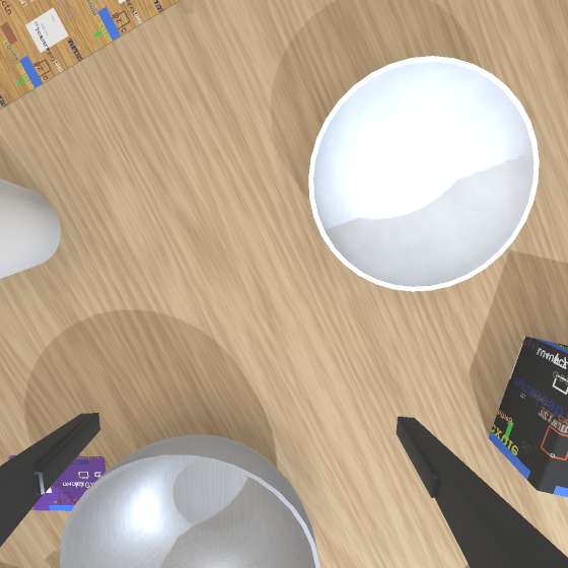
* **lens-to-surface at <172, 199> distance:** 25 cm
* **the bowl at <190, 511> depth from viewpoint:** 28 cm
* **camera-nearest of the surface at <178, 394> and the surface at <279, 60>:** The surface at <279, 60>
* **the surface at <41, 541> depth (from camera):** 30 cm
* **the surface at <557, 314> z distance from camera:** 25 cm
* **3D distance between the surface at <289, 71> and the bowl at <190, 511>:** 36 cm
